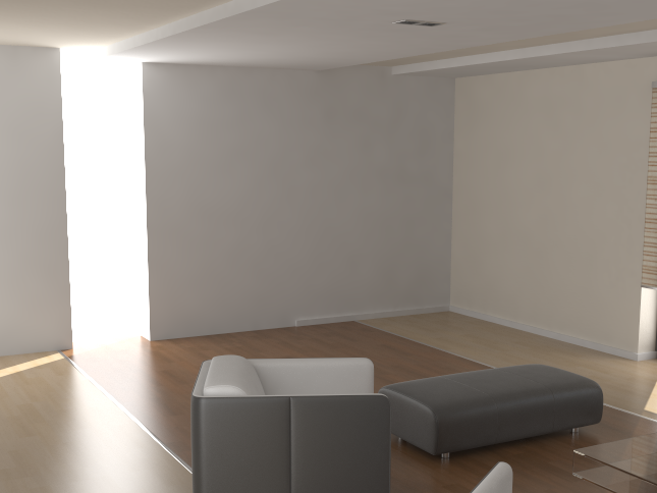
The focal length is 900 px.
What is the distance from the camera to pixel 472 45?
661cm

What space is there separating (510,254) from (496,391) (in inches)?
151

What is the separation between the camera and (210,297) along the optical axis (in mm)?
8593

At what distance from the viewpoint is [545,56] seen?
7373 millimetres

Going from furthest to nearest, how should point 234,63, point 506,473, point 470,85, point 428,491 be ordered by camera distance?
1. point 470,85
2. point 234,63
3. point 428,491
4. point 506,473

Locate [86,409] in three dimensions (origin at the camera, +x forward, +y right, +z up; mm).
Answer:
(6138, -1652, -1115)

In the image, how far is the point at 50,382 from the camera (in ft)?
22.5

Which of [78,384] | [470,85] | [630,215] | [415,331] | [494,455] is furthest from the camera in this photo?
[470,85]

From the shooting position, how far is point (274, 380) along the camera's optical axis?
15.6 feet

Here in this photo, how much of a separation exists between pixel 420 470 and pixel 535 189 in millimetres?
4340

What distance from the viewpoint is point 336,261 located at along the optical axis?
9209 millimetres

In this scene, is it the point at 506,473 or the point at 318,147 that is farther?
the point at 318,147

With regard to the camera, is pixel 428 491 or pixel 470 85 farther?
pixel 470 85

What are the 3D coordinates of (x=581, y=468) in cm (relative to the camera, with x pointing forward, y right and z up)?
(437, 124, -109)

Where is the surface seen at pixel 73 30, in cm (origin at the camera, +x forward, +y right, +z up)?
(655, -181, 154)

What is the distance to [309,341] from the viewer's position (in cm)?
833

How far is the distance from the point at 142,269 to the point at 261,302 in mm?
1198

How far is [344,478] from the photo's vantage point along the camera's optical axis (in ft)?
13.5

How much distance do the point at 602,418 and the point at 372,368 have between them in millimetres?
2019

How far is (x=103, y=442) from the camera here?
17.9ft

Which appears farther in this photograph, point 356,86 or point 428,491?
point 356,86

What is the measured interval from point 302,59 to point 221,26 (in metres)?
2.12

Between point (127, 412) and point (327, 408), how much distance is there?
2447mm
